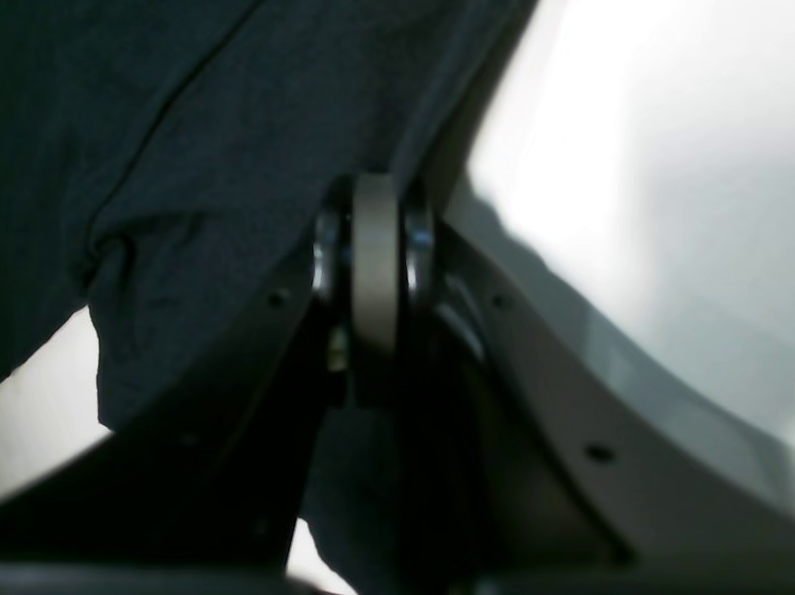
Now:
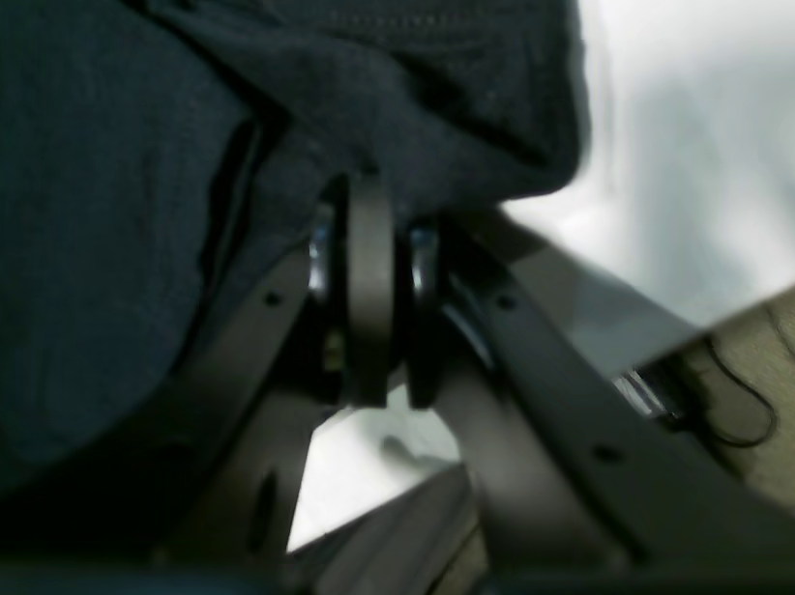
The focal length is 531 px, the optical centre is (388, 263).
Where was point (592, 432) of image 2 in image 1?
on the gripper
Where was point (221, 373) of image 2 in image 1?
on the gripper
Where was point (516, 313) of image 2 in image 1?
on the gripper
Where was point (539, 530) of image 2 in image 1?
on the gripper
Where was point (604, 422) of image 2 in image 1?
on the gripper
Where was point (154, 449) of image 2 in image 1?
on the gripper
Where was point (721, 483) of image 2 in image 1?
on the gripper
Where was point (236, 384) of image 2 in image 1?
on the gripper
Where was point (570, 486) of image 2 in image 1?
on the gripper
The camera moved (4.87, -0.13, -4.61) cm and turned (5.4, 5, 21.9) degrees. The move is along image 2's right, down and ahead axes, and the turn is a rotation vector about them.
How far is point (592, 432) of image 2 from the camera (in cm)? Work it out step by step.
Same point in image 1: it moves with the camera, so can't triangulate
Depth by eye ≈ 6.1 cm
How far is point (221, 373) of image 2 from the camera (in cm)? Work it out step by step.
Same point in image 1: it moves with the camera, so can't triangulate
Depth by eye ≈ 7.0 cm
